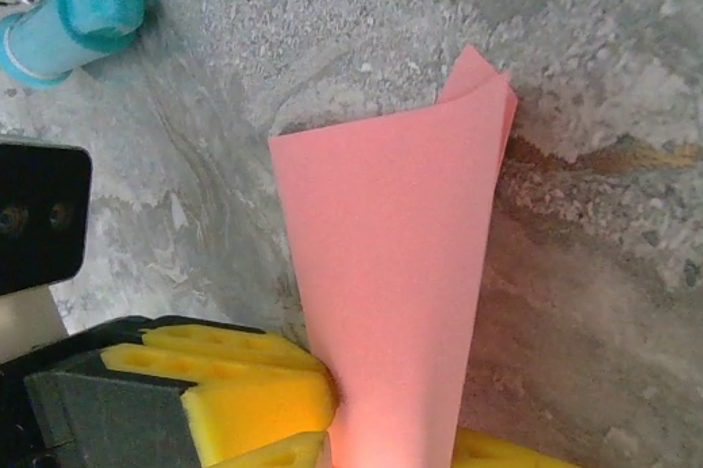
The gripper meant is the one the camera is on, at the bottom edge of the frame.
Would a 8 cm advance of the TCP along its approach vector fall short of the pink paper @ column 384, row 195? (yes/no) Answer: No
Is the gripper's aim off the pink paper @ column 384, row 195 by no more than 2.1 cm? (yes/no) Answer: No
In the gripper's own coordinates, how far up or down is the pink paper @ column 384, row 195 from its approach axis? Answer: 3.4 cm up
